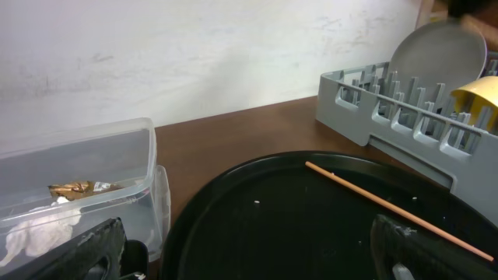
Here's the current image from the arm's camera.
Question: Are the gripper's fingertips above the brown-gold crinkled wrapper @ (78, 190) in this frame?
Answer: no

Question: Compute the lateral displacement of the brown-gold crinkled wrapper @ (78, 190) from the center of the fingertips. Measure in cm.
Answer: left by 25.2 cm

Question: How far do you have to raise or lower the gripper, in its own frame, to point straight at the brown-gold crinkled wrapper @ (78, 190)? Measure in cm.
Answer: down by 15.6 cm

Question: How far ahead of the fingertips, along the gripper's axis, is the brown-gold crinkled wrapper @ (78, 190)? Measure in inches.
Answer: ~9.0 in

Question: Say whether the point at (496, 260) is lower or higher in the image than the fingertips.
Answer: lower

